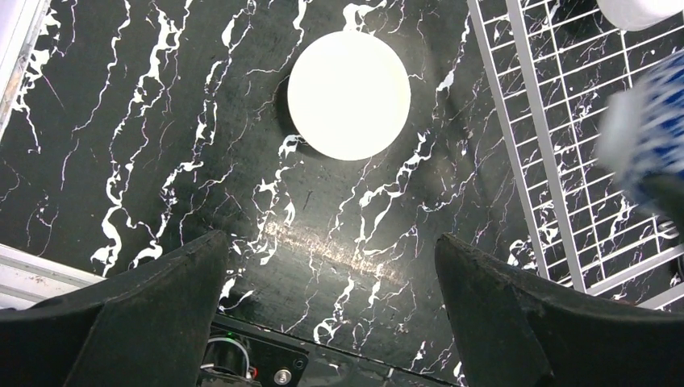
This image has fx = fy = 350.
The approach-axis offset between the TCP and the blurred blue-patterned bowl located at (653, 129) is 71 mm.
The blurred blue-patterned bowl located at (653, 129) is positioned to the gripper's right.
